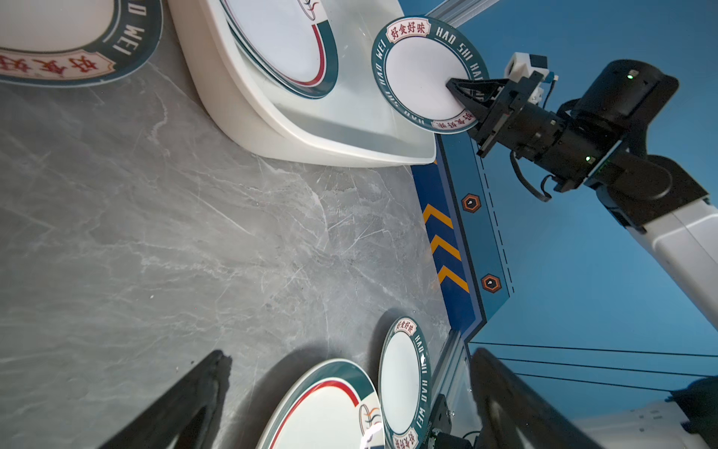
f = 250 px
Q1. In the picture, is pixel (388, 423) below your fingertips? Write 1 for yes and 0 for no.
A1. 1

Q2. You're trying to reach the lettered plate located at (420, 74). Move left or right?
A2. right

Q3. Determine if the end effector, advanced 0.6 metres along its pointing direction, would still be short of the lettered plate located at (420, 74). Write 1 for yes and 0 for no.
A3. 0

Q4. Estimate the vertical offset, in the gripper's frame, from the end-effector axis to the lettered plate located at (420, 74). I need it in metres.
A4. up by 0.101 metres

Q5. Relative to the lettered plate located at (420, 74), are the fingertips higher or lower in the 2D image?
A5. lower

